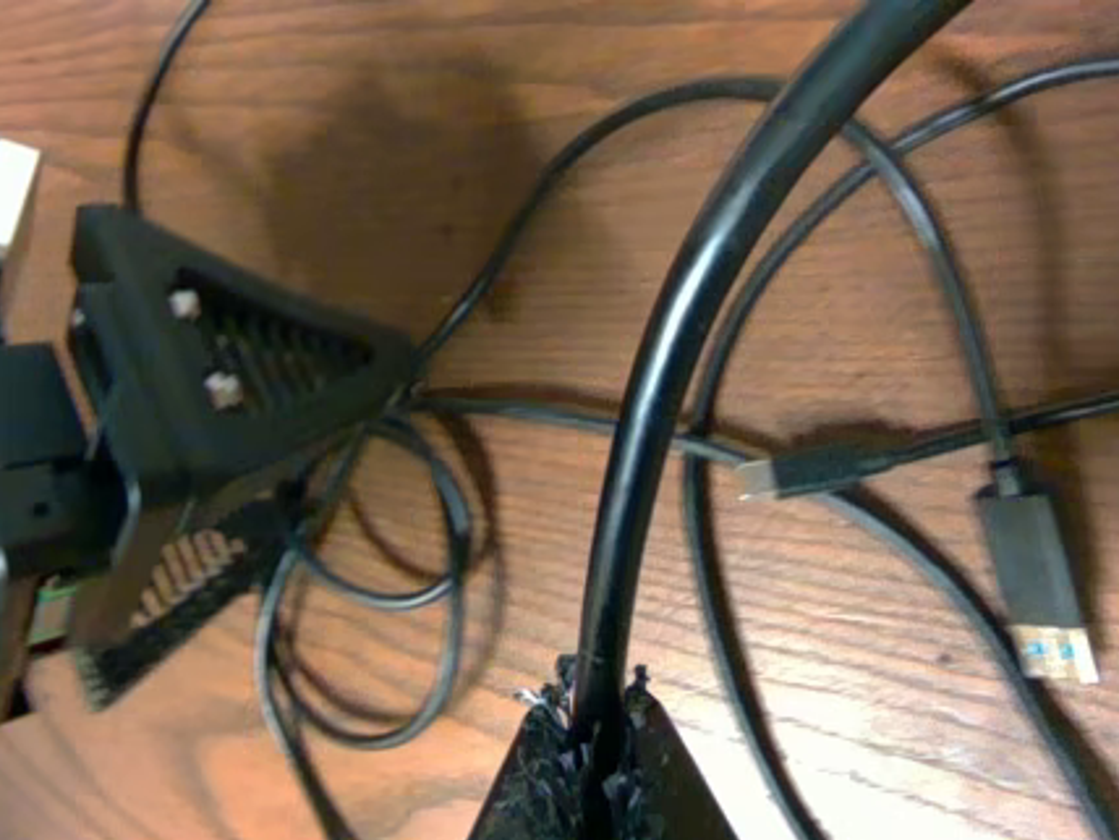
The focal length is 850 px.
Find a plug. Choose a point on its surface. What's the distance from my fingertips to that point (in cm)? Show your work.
Where the fingertips would meet: at (568, 779), depth ~ 9.5 cm
Plug: at (1039, 584), depth ~ 16.7 cm
Ahead = object depth - fingertip depth = 16.7 - 9.5 = 7.2 cm
Right of the fingertips ~ 9.3 cm
Down from the fingertips ~ -1.2 cm
Distance = sqrt(ahead**2 + right**2 + down**2) = sqrt(7.2**2 + 9.3**2 + (-1.2)**2) = 11.8 cm
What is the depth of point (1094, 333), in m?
0.167
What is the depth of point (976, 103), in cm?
18.0
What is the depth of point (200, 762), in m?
0.302
